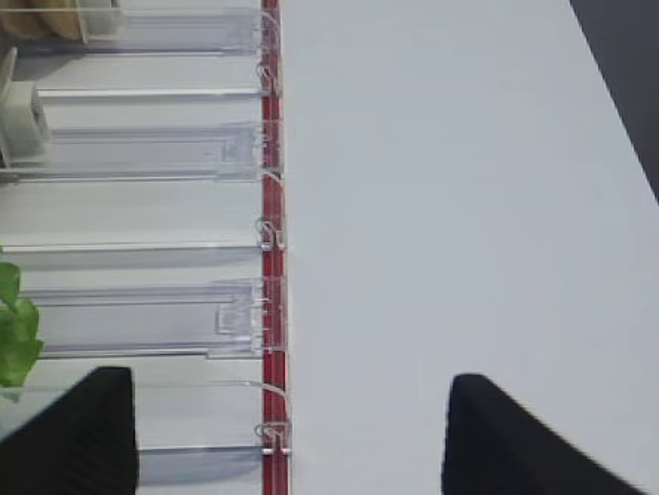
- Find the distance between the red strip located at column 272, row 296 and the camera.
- 346 millimeters
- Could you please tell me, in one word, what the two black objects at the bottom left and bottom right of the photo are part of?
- Gripper
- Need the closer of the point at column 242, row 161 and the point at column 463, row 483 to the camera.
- the point at column 463, row 483
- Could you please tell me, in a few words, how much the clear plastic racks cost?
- Can't tell from the photo.
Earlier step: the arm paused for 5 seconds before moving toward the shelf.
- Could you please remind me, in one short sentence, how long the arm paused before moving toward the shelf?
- The arm paused for 5 seconds.
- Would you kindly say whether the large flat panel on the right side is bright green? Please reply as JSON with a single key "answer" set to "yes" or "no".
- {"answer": "no"}
